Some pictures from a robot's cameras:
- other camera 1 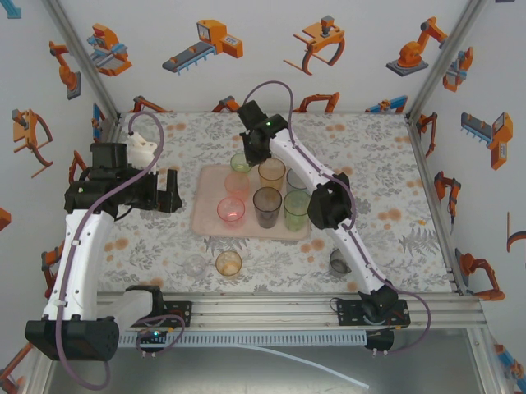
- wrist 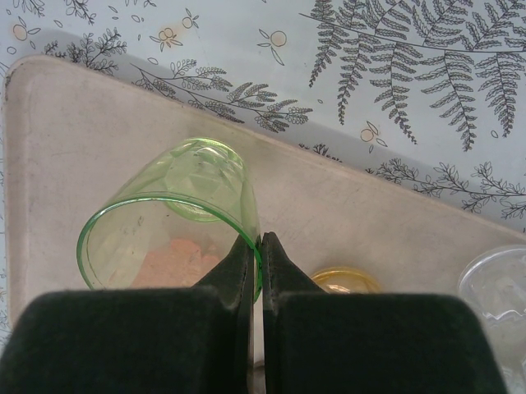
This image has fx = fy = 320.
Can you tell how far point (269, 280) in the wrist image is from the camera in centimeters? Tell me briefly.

About 8.8 centimeters.

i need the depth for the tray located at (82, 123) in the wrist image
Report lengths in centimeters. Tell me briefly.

Estimated at 21.1 centimeters.

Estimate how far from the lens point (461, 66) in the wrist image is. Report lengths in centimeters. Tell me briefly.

It's about 16.7 centimeters away.

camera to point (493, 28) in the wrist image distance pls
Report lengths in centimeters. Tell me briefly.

It's about 15.9 centimeters away.

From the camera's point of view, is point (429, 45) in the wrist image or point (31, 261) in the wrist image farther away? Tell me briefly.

It would be point (31, 261) in the wrist image.

